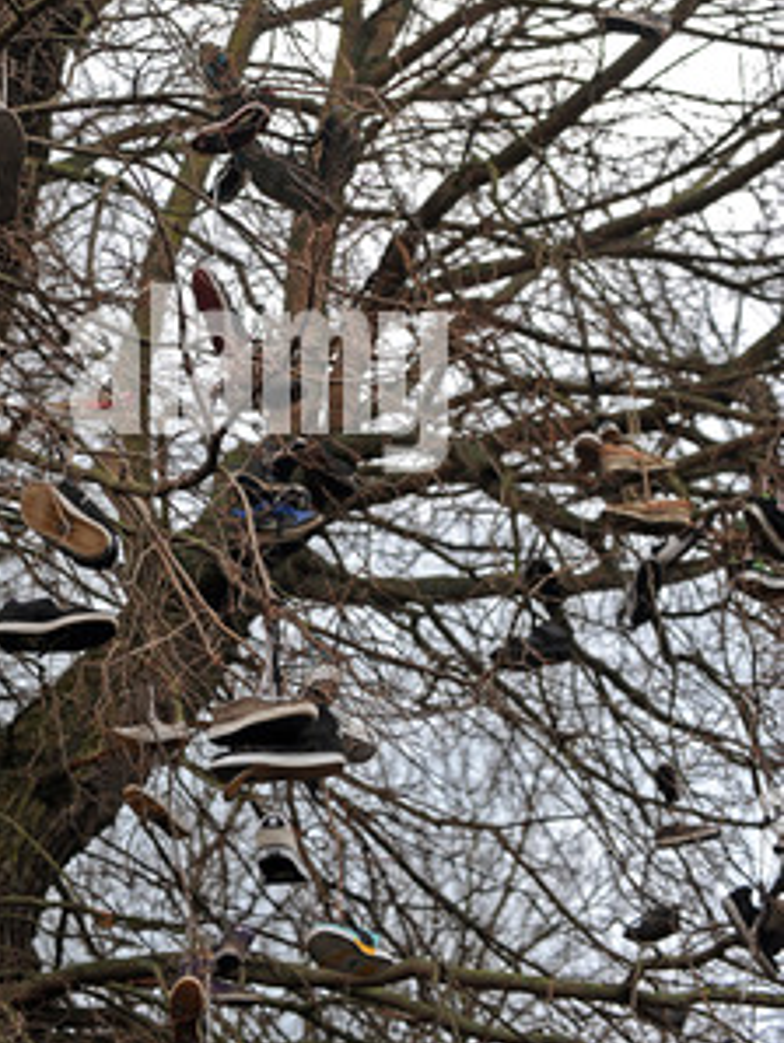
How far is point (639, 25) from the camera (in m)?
6.699
